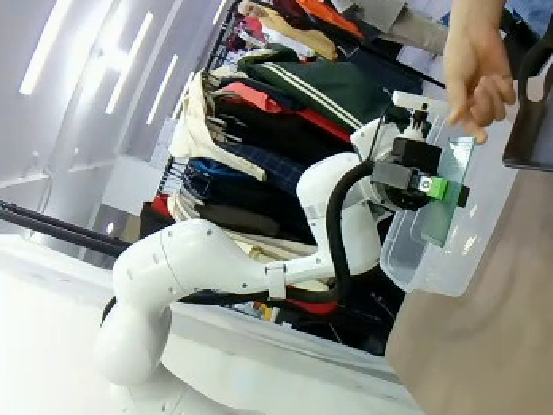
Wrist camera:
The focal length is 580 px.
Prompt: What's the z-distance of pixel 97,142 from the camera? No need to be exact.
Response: 5.47 m.

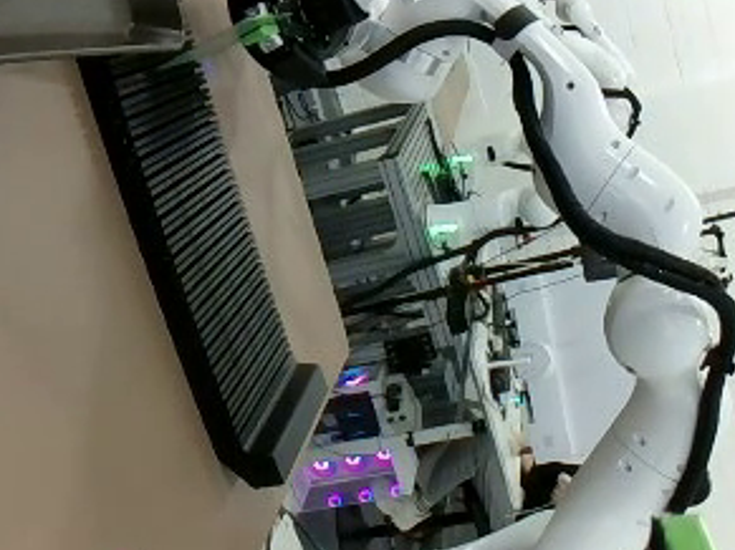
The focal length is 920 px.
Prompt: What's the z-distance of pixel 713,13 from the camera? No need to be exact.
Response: 4.03 m.

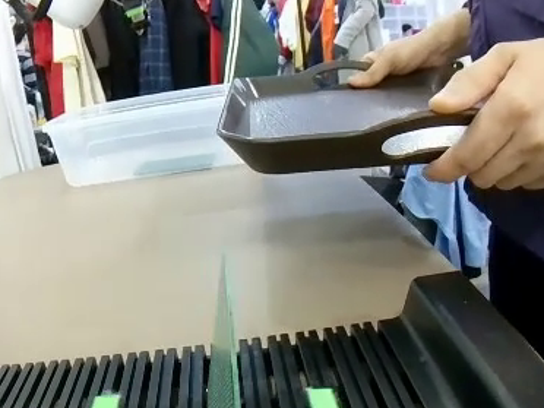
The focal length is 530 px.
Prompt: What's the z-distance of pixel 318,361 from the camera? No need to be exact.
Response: 0.27 m.

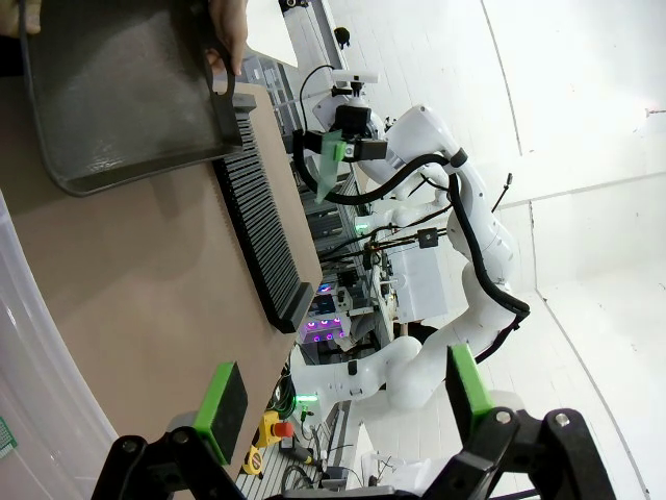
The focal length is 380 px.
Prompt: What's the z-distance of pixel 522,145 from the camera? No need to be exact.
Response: 3.92 m.

